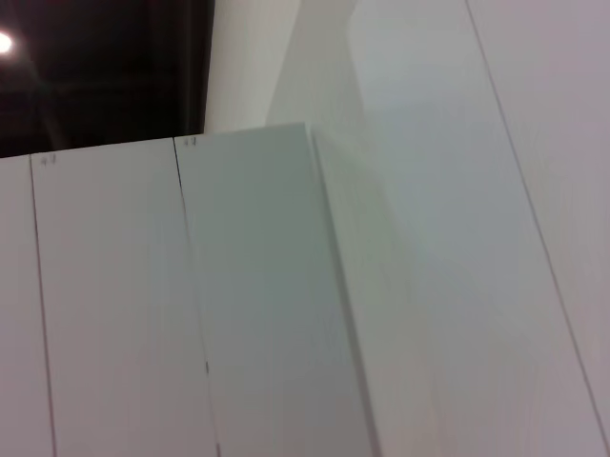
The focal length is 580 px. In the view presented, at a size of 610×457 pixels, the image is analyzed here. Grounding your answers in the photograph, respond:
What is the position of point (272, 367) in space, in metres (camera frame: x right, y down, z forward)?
(-0.093, 0.326, 1.368)

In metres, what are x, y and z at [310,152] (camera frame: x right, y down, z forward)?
(-0.003, -0.212, 1.569)

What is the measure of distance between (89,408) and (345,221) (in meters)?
0.708

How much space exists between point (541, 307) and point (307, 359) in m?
0.783

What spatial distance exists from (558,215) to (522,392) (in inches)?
9.86

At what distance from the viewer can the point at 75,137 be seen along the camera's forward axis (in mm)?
4927

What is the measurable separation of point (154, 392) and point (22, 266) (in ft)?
1.411

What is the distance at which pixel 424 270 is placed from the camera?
3.222 feet

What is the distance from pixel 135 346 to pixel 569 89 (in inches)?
42.54

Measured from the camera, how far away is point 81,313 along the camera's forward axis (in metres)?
1.345

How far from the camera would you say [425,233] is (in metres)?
0.961

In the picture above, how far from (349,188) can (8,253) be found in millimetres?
810

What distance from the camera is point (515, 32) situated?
0.672 metres

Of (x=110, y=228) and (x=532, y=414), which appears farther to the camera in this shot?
(x=110, y=228)

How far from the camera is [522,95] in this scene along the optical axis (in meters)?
0.675

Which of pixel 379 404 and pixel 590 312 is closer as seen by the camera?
pixel 590 312

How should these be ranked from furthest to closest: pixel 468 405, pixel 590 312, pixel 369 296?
pixel 369 296 > pixel 468 405 > pixel 590 312

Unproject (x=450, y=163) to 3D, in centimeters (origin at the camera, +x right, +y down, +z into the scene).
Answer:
(20.4, -9.9, 85.1)

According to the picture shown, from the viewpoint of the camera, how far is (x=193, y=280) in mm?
1410

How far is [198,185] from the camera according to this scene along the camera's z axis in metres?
1.499

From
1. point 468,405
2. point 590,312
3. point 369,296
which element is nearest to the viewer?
point 590,312

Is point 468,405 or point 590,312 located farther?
point 468,405

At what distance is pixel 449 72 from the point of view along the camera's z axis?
825 mm
